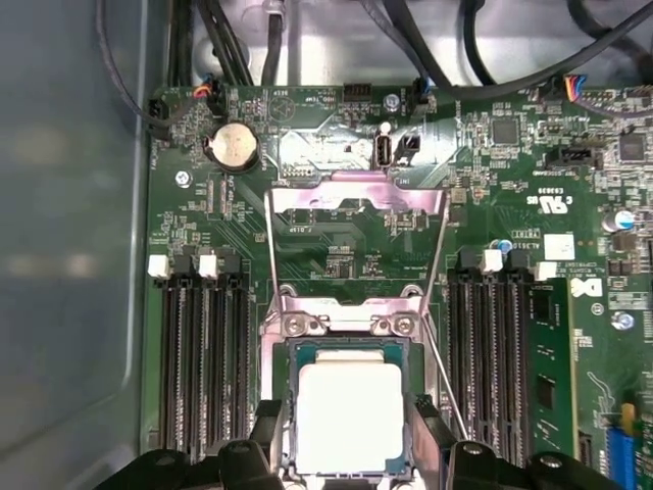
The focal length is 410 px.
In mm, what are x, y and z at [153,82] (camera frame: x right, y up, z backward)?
(-80, 78, -189)

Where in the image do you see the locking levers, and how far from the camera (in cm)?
[439, 368], 17.3 cm

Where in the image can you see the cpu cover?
(357, 184)

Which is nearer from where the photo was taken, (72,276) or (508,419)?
(72,276)

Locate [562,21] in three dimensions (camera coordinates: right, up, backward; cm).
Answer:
(12.0, 11.5, -20.2)

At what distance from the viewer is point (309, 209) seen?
18.0cm

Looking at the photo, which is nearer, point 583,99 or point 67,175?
point 67,175

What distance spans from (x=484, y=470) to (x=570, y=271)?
0.12 meters

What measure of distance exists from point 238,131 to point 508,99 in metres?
0.12

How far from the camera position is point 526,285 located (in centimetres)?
17.0

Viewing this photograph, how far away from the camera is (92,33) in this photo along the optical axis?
14.4 centimetres

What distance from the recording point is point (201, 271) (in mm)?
162

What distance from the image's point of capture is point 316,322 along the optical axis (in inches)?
6.81

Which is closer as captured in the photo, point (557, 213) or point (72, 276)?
point (72, 276)

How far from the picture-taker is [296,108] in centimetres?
18.6

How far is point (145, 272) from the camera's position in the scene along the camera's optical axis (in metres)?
0.18

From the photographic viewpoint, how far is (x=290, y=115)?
18.6cm

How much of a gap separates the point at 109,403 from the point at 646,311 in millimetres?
229

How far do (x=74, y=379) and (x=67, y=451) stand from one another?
2.3 centimetres
